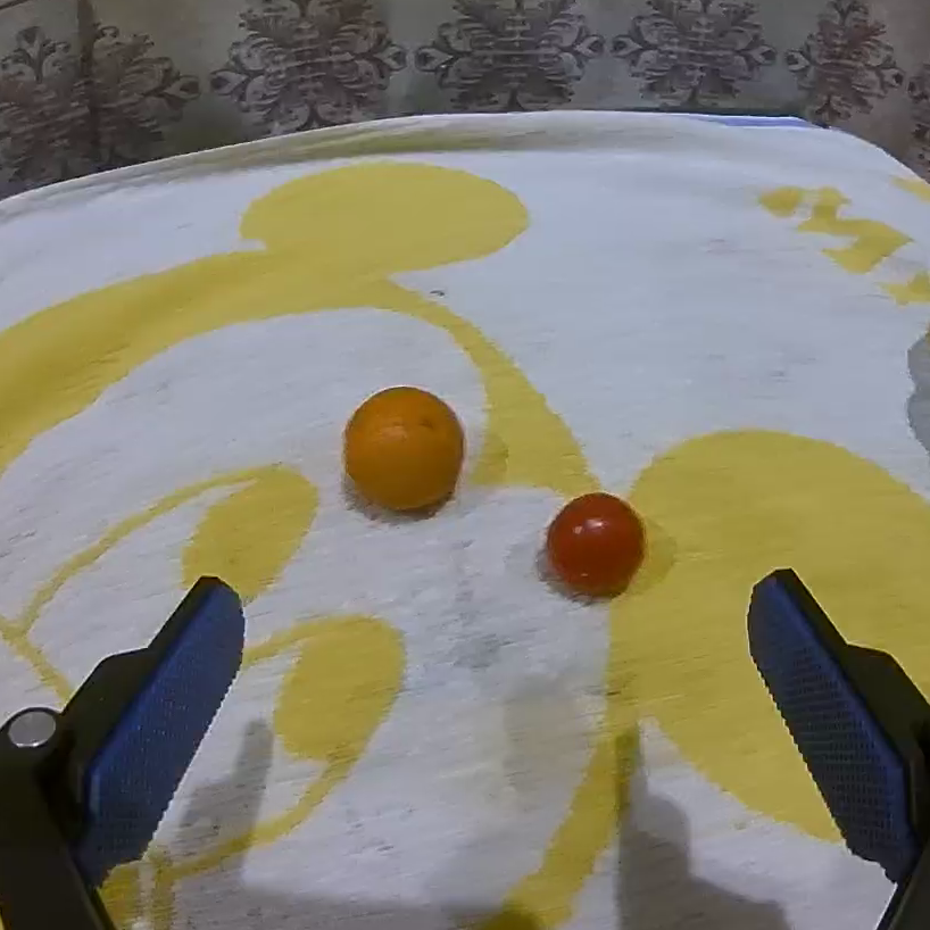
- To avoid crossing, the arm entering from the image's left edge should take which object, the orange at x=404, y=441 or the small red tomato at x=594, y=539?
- The orange
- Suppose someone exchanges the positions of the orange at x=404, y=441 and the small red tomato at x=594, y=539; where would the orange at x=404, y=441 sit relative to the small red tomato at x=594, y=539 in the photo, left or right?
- Right
